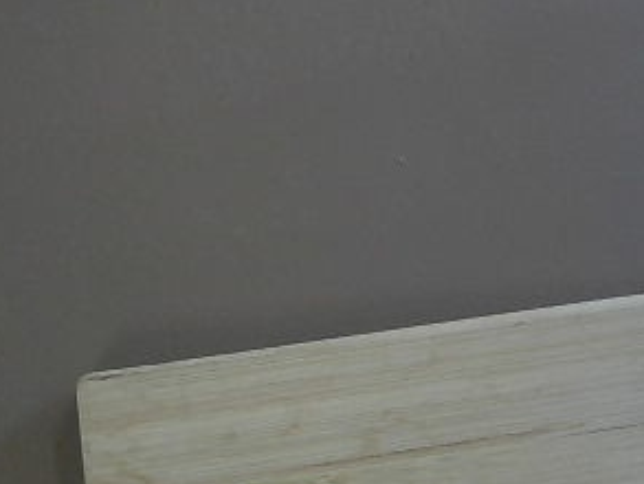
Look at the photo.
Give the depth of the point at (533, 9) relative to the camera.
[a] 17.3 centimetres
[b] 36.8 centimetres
b
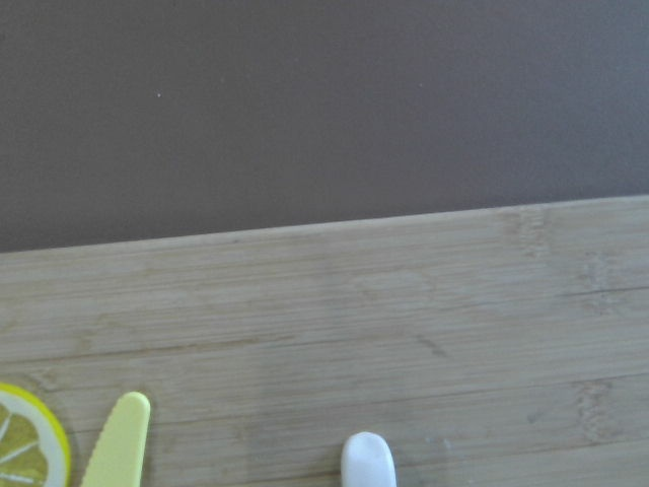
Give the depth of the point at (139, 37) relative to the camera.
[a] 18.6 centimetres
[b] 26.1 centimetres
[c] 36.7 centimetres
a
